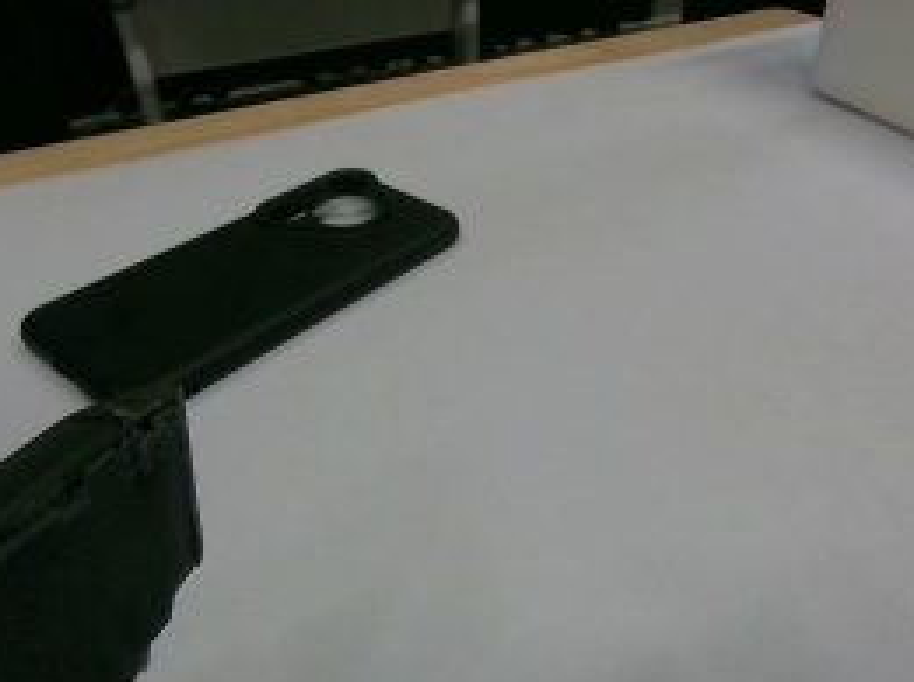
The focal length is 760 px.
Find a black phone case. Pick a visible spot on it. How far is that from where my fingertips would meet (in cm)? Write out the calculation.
Where the fingertips would meet: pixel (561, 443), depth ≈ 11.4 cm
Black phone case: pixel (173, 320), depth ≈ 27.2 cm
Forward = object depth - fingertip depth = 27.2 - 11.4 = 15.8 cm
Right of the fingertips ≈ -12.6 cm
Down from the fingertips ≈ -3.4 cm
Total distance = sqrt(forward^2 + right^2 + down^2) = sqrt(15.8^2 + (-12.6)^2 + (-3.4)^2) = 20.5 cm
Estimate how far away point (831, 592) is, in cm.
19.9
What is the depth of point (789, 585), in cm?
20.1
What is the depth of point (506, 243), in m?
0.334
